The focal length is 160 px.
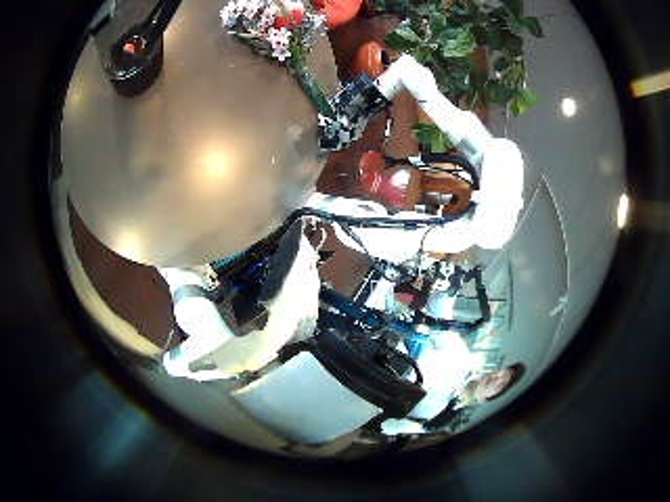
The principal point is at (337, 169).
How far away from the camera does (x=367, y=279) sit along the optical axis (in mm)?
3004

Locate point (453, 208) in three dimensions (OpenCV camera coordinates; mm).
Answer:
(5884, 1949, 6805)

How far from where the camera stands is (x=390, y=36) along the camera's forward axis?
849 millimetres

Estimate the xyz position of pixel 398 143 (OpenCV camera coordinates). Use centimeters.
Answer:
(154.5, -67.3, 382.3)

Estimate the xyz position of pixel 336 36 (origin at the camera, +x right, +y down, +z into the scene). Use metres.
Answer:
(-0.021, -1.747, 1.677)

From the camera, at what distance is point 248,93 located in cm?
32.6

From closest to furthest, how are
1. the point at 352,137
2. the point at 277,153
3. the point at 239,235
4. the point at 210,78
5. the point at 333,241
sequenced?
the point at 210,78 → the point at 239,235 → the point at 277,153 → the point at 352,137 → the point at 333,241

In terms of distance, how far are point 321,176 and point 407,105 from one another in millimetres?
4190

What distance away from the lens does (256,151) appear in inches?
14.26

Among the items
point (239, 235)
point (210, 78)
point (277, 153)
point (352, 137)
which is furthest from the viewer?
point (352, 137)

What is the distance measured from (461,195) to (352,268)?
7.106m

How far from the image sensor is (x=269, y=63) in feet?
1.164

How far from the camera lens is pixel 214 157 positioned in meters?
0.282

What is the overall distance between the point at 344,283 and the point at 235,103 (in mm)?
2888

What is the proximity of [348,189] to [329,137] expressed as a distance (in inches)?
67.43

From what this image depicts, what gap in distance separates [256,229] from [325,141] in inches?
12.63

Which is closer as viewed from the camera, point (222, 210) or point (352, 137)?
point (222, 210)

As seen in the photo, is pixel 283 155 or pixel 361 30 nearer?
pixel 283 155

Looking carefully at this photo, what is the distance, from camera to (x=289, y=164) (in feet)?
1.467

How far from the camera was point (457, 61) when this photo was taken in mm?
726

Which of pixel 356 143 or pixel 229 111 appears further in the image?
pixel 356 143

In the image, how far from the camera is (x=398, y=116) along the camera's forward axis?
3.784 meters

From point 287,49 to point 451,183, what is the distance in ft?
29.048
